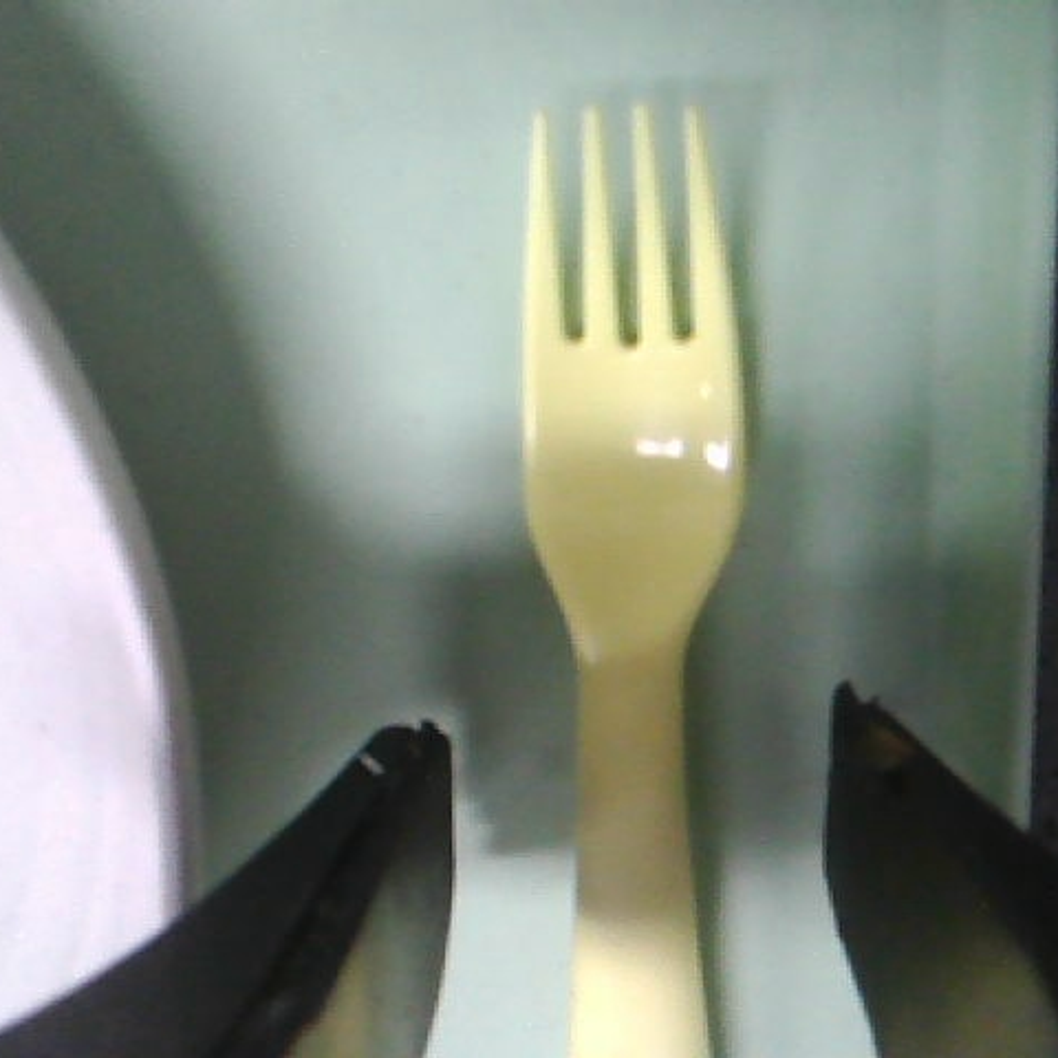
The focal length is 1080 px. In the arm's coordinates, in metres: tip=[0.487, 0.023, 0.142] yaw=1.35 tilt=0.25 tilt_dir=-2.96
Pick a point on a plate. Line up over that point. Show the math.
Plate: at (49, 695)
Spot straight below the gripper: (648, 763)
Gap right in the image ~ -0.069 m
Gap up in the image ~ 0.010 m
Image right, in the arm's axes = (cos(yaw), sin(yaw)) = (cos(1.35), sin(1.35)) = (0.219, 0.976)
Image up, in the arm's axes = (-sin(yaw), cos(yaw)) = (-0.976, 0.219)
Move = gap right * image right + gap up * image up = -0.069 * (0.219, 0.976) + 0.010 * (-0.976, 0.219) = (-0.025, -0.065) m
Goal = tip + move = (0.487, 0.023) + (-0.025, -0.065) = (0.462, -0.042) m
Distance to move = sqrt((-0.025)**2 + (-0.065)**2) = 0.070 m
Lined up before moving (within 0.02 m)? 0.070 >= 0.02, so no
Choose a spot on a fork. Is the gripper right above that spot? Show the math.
Fork: at (635, 468)
Spot straight below the gripper: (648, 763)
Gap right in the image ~ -0.001 m
Gap up in the image ~ 0.035 m
Image right, in the arm's axes = (cos(yaw), sin(yaw)) = (cos(1.35), sin(1.35)) = (0.219, 0.976)
Image up, in the arm's axes = (-sin(yaw), cos(yaw)) = (-0.976, 0.219)
Move = gap right * image right + gap up * image up = -0.001 * (0.219, 0.976) + 0.035 * (-0.976, 0.219) = (-0.034, 0.007) m
Goal = tip + move = (0.487, 0.023) + (-0.034, 0.007) = (0.453, 0.030) m
Distance to move = sqrt((-0.034)**2 + 0.007**2) = 0.035 m
Lined up (within 0.02 m)? 0.035 >= 0.02, so no
